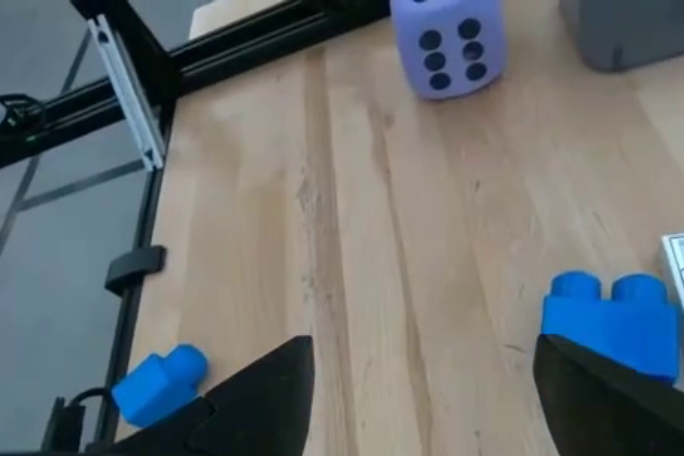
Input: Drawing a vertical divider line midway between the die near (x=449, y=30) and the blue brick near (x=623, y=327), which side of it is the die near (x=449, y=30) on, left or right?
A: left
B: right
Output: A: left
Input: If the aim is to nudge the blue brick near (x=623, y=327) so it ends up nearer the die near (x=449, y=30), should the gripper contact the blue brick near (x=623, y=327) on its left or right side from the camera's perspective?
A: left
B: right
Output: B: right
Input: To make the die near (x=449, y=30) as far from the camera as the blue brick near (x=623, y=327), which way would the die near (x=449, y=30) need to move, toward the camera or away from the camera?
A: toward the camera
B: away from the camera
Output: A: toward the camera
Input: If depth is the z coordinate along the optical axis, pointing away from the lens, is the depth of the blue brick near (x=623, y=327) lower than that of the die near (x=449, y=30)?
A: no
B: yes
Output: B: yes
